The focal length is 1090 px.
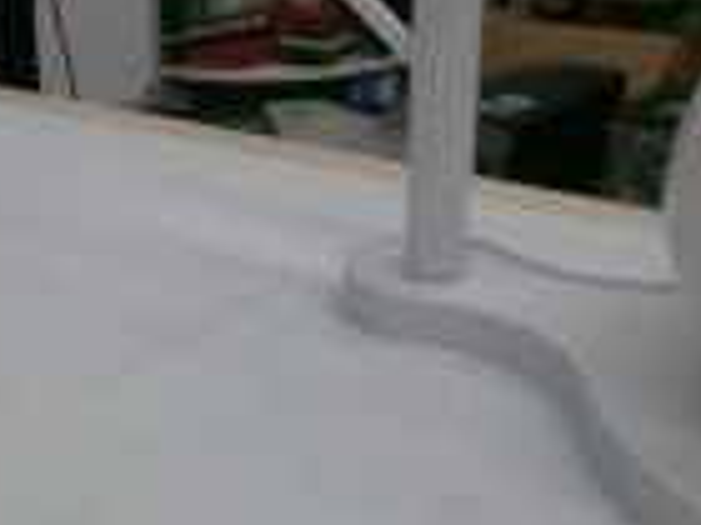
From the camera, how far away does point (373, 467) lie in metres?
0.285

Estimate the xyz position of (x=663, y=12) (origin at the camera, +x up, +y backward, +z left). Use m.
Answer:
(0.577, -2.718, -0.692)

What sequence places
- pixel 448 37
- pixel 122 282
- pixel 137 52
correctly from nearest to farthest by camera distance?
pixel 448 37
pixel 122 282
pixel 137 52

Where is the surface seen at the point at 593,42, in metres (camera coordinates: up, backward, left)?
(0.487, -2.572, -0.512)

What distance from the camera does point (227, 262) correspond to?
1.336 feet

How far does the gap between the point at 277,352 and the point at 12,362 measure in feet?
0.273

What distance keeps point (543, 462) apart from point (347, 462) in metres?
0.048

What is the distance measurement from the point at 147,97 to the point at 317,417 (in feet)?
8.628

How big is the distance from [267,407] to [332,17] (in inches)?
115.14

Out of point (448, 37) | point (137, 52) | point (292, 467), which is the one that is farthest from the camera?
point (137, 52)

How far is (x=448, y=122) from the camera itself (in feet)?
1.142

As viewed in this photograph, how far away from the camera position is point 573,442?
30.1 cm

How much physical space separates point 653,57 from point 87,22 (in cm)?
125.4

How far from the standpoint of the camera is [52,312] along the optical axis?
36.4cm

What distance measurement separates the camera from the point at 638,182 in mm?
1812

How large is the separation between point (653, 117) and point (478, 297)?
150.8 cm

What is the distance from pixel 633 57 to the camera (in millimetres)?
2480

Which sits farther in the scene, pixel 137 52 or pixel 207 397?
pixel 137 52

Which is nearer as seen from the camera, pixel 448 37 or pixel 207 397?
pixel 207 397

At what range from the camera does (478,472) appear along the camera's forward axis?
28.6 centimetres

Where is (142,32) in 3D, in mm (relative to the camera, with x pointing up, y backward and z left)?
(594, -2758, 535)

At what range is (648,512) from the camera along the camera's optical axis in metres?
0.266
